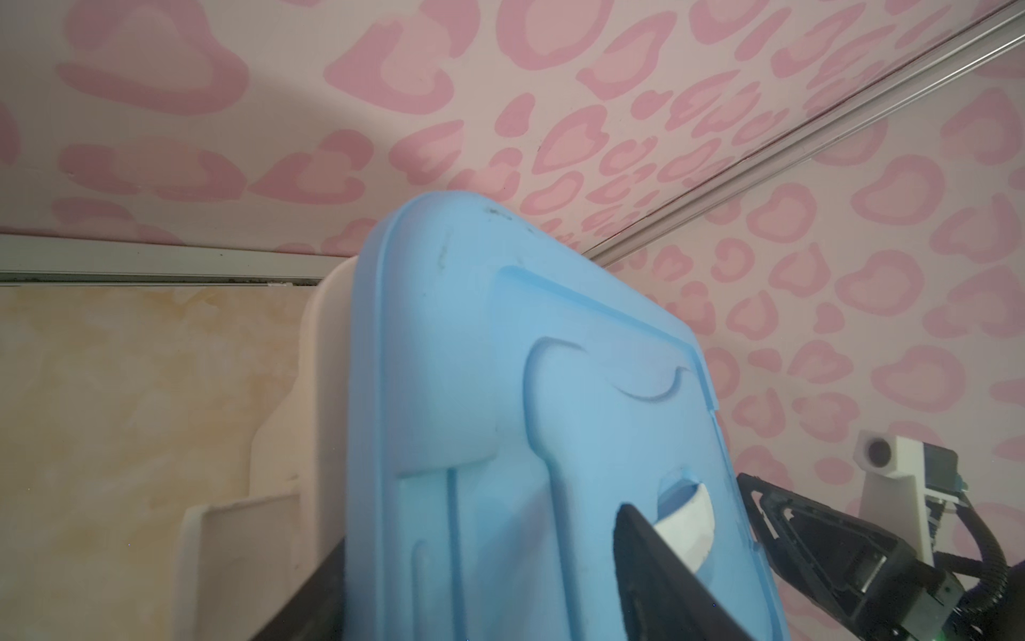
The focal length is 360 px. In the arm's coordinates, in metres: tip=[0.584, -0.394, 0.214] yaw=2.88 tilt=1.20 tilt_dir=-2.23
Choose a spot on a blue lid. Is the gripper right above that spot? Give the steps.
Blue lid: pixel (531, 397)
Going straight down, the gripper lands at: (492, 527)
Offset right in the image ~ 0.015 m
Offset up in the image ~ 0.037 m
Image right, in the arm's axes = (cos(yaw), sin(yaw)) = (cos(2.88), sin(2.88)) = (-0.966, 0.259)
Image up, in the arm's axes = (-sin(yaw), cos(yaw)) = (-0.259, -0.966)
Move = offset right * image right + offset up * image up = 0.015 * (-0.966, 0.259) + 0.037 * (-0.259, -0.966) = (-0.024, -0.032) m
Target = tip + move = (0.584, -0.394) + (-0.024, -0.032) = (0.560, -0.426) m
Length of the move = sqrt((-0.024)**2 + (-0.032)**2) = 0.040 m
Lined up (within 0.02 m)? 0.040 >= 0.02, so no
